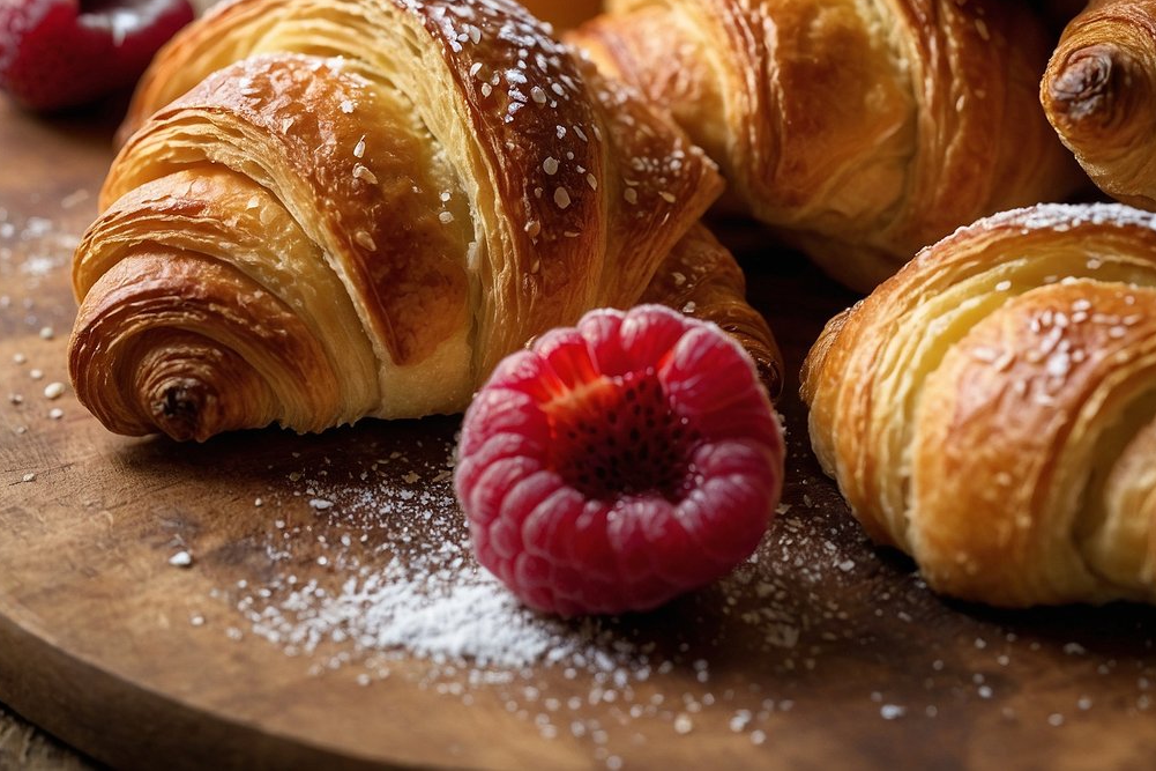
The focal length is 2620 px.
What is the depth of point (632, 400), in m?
0.212
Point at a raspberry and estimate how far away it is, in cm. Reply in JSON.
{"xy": [618, 464], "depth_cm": 21.3}
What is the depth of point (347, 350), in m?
0.234
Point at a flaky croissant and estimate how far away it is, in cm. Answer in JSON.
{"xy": [375, 210], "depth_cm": 23.2}
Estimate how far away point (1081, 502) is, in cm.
21.2
